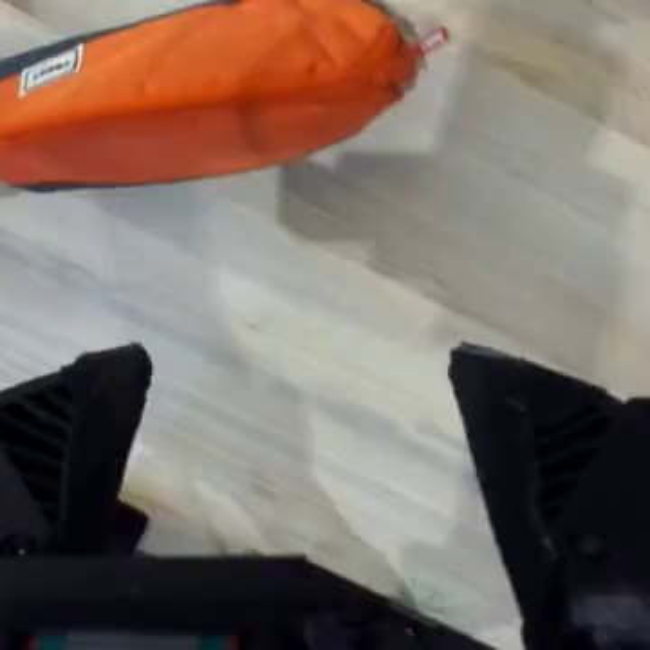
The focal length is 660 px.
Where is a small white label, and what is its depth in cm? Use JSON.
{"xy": [58, 65], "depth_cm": 32.5}
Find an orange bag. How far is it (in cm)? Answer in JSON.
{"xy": [210, 91], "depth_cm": 29.6}
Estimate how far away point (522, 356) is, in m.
0.427
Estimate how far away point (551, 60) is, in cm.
35.1
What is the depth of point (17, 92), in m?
0.324
